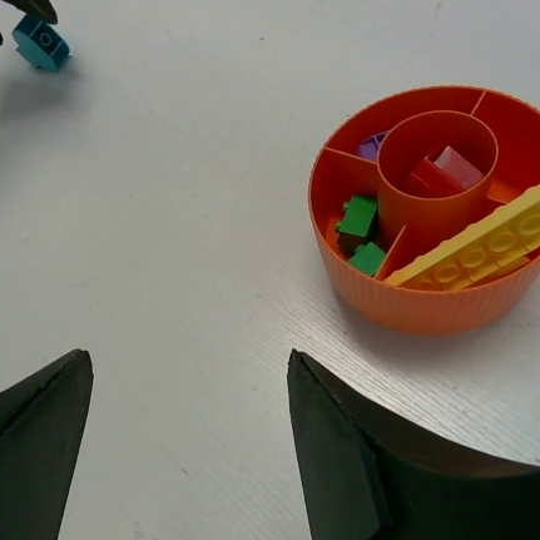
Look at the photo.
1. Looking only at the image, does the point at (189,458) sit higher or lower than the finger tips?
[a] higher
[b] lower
[b]
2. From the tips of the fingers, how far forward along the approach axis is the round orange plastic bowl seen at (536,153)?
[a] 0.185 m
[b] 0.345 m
[a]
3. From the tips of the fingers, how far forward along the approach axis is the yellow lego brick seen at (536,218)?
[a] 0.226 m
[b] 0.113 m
[b]
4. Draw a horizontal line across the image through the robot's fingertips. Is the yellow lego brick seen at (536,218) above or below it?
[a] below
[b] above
[b]
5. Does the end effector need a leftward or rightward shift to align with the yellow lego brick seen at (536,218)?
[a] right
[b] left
[a]
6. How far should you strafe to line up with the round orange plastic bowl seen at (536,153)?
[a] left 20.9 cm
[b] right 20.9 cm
[b]
